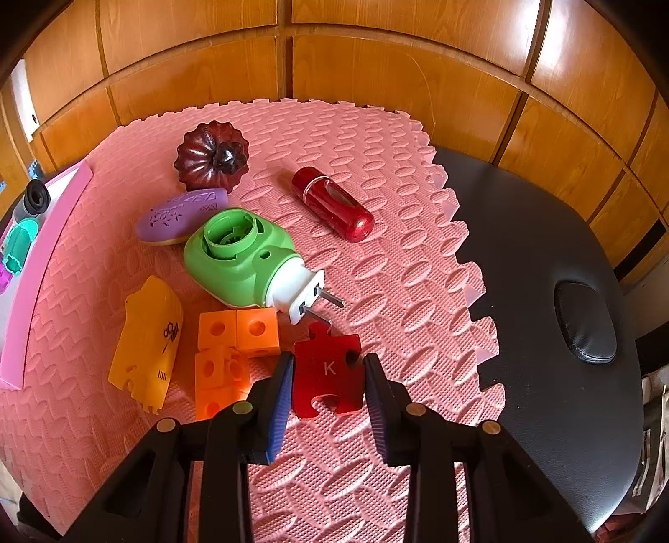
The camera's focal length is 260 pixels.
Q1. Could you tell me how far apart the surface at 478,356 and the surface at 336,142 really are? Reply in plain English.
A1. My estimate is 24.5 cm.

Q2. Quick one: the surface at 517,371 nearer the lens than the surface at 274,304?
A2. no

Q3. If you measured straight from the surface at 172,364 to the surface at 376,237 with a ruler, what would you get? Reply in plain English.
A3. Just about 15.3 cm.

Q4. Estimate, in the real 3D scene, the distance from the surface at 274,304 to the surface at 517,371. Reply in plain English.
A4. It's about 18.0 cm.

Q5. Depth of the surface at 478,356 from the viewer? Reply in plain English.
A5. Depth: 13.5 cm.

